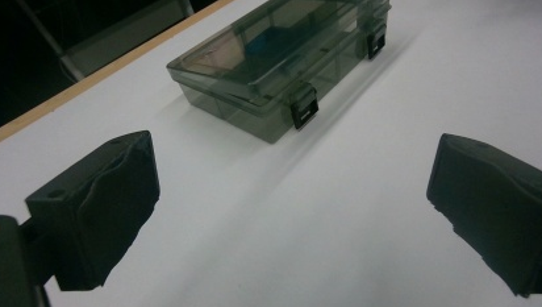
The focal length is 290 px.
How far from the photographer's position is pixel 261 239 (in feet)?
0.60

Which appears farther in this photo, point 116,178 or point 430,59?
point 430,59

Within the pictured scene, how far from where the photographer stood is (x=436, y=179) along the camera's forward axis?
8.8 centimetres

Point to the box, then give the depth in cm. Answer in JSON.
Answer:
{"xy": [283, 62], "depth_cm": 21.0}

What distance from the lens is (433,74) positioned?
0.842 ft

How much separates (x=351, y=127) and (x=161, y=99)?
22.2cm

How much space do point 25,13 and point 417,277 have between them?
1728 millimetres

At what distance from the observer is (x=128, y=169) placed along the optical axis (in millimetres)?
78

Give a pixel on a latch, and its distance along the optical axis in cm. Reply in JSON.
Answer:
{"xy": [304, 110], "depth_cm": 23.6}

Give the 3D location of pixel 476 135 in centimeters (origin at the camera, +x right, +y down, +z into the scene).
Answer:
(14.6, -1.3, 20.1)

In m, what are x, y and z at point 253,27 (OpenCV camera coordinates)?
(-0.021, -0.148, 0.334)

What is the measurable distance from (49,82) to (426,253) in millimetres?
1833

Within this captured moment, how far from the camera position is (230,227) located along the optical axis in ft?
0.63

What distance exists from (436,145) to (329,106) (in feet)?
0.31

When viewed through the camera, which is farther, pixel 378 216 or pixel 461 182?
pixel 378 216

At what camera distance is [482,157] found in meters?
0.07

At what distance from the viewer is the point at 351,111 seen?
0.25 m

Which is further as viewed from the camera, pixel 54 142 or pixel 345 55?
pixel 54 142

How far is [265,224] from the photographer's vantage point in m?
0.19
